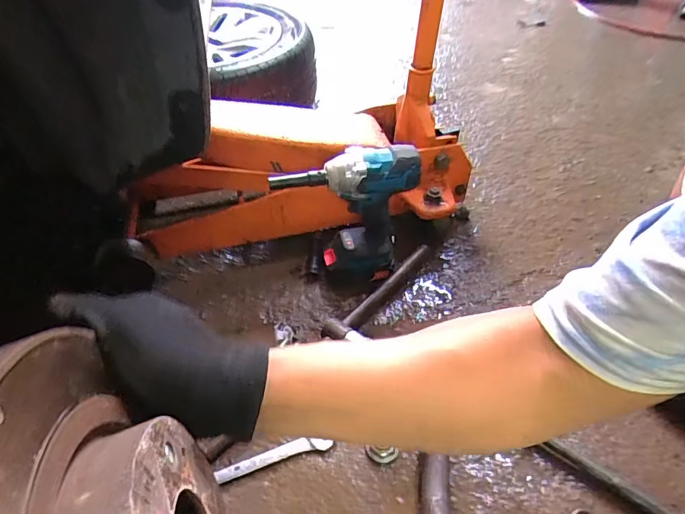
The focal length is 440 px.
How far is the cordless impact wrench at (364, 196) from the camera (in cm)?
66.7
